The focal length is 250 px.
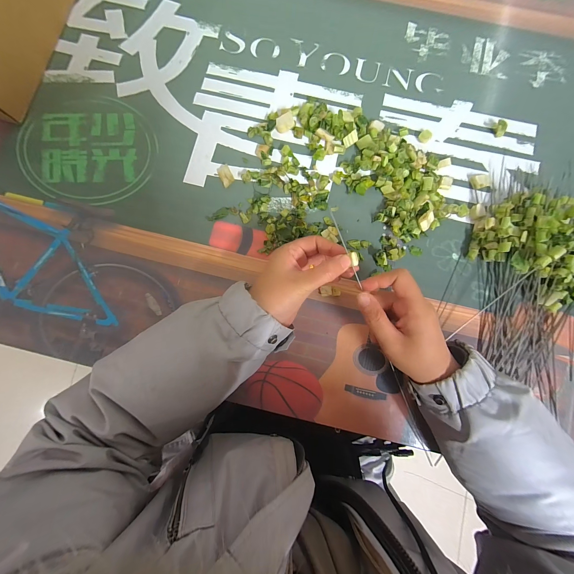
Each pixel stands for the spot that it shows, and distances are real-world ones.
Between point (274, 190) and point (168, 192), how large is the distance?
0.14m

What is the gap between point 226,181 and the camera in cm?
33.1

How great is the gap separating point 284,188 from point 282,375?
9.45 inches

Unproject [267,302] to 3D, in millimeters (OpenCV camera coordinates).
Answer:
(-18, 15, 233)

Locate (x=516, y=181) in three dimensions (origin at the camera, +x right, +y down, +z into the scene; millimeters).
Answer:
(295, -136, 322)

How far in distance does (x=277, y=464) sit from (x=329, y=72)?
49.3 cm

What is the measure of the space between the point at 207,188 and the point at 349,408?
1.102ft

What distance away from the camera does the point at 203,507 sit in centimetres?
18.4

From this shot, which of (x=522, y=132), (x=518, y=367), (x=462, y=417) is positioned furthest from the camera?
(x=522, y=132)

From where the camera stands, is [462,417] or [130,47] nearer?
[462,417]

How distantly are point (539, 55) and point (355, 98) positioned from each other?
10.20 inches

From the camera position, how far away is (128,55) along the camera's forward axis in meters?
0.36

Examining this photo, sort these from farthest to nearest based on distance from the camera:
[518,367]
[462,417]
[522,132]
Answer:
[522,132], [518,367], [462,417]

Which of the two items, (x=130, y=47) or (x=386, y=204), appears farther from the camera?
(x=130, y=47)

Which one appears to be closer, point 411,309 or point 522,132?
point 411,309

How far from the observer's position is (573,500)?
0.673ft

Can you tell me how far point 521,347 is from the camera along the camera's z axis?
0.961 feet

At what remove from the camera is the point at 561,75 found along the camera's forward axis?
1.112ft

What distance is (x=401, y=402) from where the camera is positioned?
0.980ft

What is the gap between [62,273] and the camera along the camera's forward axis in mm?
325

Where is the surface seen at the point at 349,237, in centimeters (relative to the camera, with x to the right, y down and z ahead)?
(8.1, -6.5, 32.5)

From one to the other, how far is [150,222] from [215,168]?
11.3cm

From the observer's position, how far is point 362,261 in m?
0.32
